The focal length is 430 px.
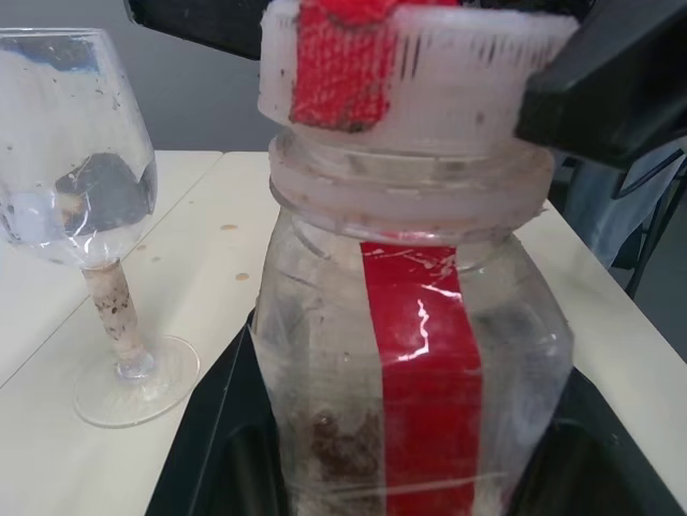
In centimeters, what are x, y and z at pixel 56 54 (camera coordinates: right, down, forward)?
(-10.2, -7.2, 14.7)

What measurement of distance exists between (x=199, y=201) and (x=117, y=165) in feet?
1.091

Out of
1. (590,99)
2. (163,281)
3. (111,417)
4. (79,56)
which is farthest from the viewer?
(163,281)

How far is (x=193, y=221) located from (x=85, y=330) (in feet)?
0.580

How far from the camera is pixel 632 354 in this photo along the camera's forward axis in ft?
0.968

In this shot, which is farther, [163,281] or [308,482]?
[163,281]

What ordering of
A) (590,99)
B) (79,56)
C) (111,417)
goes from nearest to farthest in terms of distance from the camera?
(590,99) → (79,56) → (111,417)

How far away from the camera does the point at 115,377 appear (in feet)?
0.876

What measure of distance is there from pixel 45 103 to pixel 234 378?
0.148 meters

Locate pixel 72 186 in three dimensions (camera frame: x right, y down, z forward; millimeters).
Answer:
(-110, -29, 169)

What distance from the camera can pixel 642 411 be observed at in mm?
255

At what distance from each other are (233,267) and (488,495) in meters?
0.342

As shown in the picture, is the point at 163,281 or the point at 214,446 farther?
the point at 163,281

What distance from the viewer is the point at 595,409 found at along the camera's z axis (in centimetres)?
6.3

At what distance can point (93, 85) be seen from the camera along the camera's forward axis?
16.1 centimetres

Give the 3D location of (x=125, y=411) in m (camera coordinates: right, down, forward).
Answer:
(-0.129, 0.089, 0.246)

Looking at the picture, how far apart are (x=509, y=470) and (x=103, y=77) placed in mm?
185

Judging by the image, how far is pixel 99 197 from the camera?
17.8 cm

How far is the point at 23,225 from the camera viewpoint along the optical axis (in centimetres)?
16.7

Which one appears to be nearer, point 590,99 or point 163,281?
point 590,99

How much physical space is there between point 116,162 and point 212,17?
0.409 feet

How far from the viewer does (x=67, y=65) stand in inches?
5.95

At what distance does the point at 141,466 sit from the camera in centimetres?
21.8
